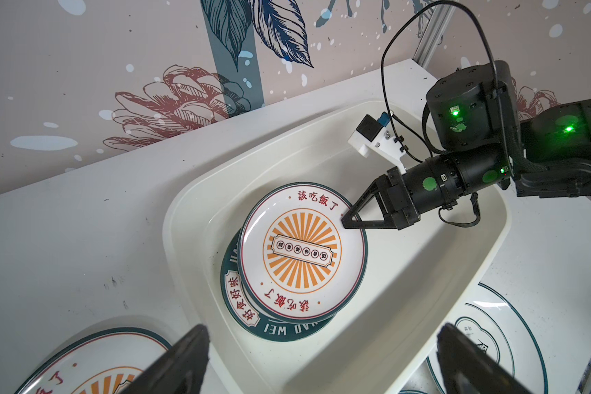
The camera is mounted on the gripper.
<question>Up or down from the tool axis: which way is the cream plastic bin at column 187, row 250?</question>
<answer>down</answer>
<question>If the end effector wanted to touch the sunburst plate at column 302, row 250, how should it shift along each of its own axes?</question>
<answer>left by 0.026 meters, down by 0.122 meters and forward by 0.210 meters</answer>
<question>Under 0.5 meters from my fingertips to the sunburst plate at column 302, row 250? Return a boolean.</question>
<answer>true</answer>
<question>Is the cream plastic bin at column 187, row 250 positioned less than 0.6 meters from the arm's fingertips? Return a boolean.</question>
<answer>true</answer>
